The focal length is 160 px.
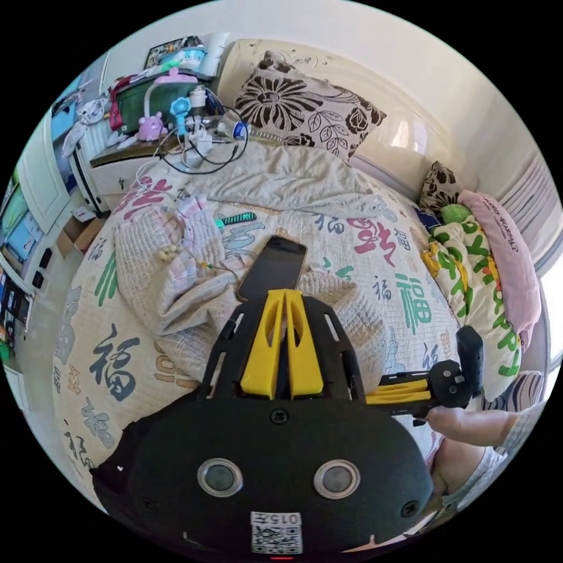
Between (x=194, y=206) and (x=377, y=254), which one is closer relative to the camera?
(x=194, y=206)

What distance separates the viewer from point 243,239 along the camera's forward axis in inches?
11.58

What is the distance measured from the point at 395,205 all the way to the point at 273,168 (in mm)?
554

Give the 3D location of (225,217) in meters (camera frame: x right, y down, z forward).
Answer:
(-0.117, -0.138, 0.301)

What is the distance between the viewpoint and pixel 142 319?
0.572 feet

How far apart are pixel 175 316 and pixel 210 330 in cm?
4.4

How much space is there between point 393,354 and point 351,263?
20.9 cm

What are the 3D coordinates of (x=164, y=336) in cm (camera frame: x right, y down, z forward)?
(-14.8, 6.1, 16.7)

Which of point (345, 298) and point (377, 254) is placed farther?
point (377, 254)

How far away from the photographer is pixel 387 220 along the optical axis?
474 mm

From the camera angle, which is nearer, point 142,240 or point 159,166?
point 142,240

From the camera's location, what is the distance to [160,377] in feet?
0.526

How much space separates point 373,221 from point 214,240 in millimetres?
451

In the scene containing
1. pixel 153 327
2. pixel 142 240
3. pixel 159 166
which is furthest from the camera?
pixel 159 166

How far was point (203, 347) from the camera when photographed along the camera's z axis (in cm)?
16.8

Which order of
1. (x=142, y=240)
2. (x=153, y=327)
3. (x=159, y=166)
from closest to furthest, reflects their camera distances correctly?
(x=153, y=327)
(x=142, y=240)
(x=159, y=166)

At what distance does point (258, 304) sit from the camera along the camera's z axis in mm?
104

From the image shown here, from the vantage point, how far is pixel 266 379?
0.063 m

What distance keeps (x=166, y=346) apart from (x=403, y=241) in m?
0.646

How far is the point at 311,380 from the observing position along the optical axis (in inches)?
2.45

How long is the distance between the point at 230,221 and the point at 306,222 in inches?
6.75

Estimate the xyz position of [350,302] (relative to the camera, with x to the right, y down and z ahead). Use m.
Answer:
(0.100, 0.023, 0.235)

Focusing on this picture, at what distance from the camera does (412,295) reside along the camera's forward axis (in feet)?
1.141
